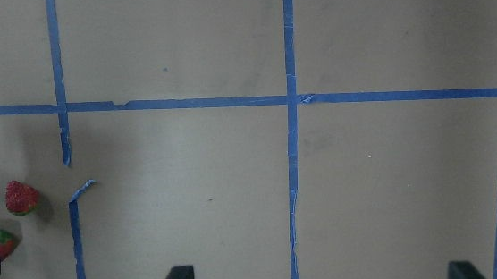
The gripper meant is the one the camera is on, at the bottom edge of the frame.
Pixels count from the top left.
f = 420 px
Q1. How far must I translate sideways so my jaws align with the strawberry @ (x=22, y=198)?
(A) 11.3 inches to the right (B) 11.3 inches to the left
A1. (B) 11.3 inches to the left

Q2. Ignoring left-right and up-down, how far ahead of the fingers along the approach axis is the strawberry @ (x=22, y=198)?
(A) 6.8 inches (B) 22.9 inches (C) 15.2 inches (D) 10.2 inches
A2. (D) 10.2 inches

